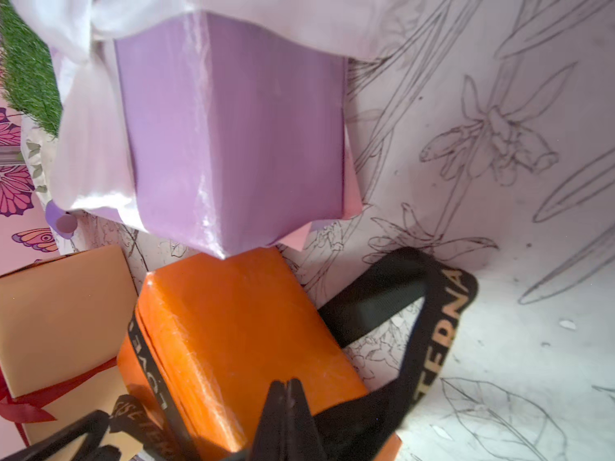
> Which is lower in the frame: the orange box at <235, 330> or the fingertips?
the fingertips
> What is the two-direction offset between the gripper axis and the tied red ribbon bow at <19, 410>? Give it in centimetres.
left: 26.5 cm, down: 17.7 cm
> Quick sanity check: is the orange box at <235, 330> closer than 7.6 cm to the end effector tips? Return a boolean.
true
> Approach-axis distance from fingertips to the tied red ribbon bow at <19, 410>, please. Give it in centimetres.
approximately 11.0 cm
